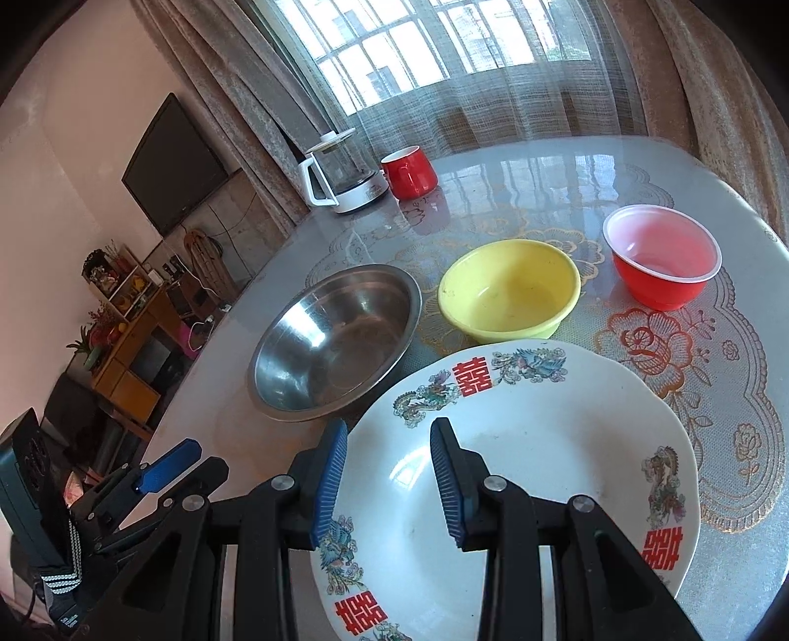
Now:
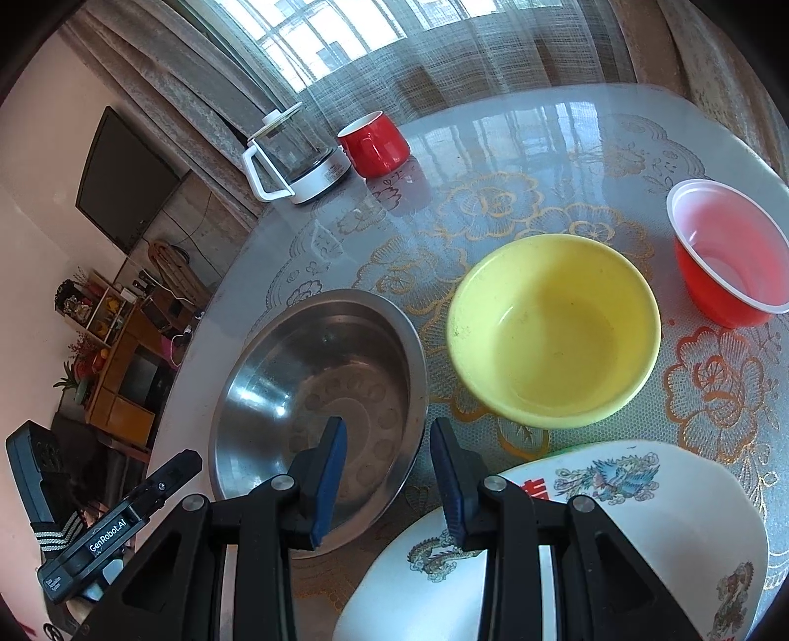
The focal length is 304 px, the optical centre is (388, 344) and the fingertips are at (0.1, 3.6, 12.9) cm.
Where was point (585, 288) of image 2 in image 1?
[539, 276]
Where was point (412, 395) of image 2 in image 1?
[406, 327]
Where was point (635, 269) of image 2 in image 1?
[571, 261]
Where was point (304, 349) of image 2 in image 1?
[336, 307]
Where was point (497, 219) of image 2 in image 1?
[493, 236]
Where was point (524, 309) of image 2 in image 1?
[496, 290]
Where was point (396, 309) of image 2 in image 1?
[411, 278]
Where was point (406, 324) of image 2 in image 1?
[415, 287]
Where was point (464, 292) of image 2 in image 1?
[453, 270]
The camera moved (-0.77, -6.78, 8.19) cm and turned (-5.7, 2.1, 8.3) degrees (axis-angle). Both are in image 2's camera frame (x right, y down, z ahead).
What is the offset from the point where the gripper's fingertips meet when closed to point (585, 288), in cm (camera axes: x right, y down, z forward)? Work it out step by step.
Same point in image 1: (539, 276)
Lens distortion: too large to triangulate
Depth: about 15.6 cm
Right of the camera: about 12.1 cm
Down from the camera: about -3.5 cm
Offset = (right, down, depth) - fingertips = (12.1, -3.5, 15.6) - (0.1, 3.6, 12.9) = (12.0, -7.1, 2.7) cm
Would closing now pinch that exact spot? no
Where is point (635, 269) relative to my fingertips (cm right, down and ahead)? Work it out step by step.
Same point in image 1: (571, 261)
Lens distortion: too large to triangulate
Depth: about 11.8 cm
Right of the camera: about 13.2 cm
Down from the camera: about -4.0 cm
Offset = (right, down, depth) - fingertips = (13.2, -4.0, 11.8) - (0.1, 3.6, 12.9) = (13.1, -7.6, -1.1) cm
Would closing now pinch that exact spot? no
